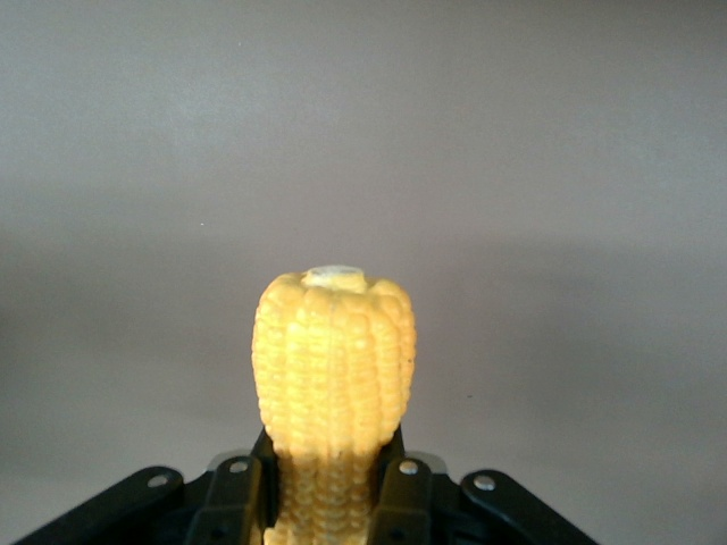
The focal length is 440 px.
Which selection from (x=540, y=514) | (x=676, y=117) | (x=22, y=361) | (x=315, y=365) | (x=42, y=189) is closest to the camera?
(x=540, y=514)

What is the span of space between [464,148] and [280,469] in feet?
0.930

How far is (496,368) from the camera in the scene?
38.1 centimetres

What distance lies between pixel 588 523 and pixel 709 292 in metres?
0.238

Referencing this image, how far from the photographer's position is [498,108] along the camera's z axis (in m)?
0.334

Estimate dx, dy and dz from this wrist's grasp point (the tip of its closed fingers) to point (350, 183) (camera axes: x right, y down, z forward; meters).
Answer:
(-0.002, -0.133, 0.193)

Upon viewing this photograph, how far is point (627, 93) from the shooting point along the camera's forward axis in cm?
32.4

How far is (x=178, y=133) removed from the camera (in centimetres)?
35.9

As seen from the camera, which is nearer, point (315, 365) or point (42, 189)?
point (315, 365)

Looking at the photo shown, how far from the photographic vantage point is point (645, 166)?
0.334 metres

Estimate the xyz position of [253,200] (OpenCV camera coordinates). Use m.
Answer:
(-0.094, -0.062, 0.367)

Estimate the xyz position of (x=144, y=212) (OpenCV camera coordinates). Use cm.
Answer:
(-19.1, -5.3, 37.7)

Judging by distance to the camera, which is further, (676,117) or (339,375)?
(676,117)

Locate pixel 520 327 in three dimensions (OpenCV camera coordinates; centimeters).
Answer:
(13.1, 4.5, 37.1)

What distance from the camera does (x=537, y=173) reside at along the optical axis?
0.342 metres

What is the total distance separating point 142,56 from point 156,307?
21.0cm

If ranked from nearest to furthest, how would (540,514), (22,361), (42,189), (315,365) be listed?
(540,514), (315,365), (42,189), (22,361)

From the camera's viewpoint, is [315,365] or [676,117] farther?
[676,117]

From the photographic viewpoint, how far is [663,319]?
36.0cm

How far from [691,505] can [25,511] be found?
2.172ft

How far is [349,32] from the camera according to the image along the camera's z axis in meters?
0.331

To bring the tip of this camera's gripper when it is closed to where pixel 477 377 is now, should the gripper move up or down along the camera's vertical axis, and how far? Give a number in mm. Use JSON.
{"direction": "down", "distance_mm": 31}

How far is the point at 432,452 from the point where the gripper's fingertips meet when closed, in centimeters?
27.3

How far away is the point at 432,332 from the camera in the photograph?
0.379 metres

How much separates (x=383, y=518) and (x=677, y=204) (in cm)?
35.9

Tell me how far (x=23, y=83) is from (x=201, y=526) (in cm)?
42.6

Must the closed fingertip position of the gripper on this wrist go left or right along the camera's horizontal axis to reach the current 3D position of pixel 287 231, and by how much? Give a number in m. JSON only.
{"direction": "left", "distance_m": 0.055}
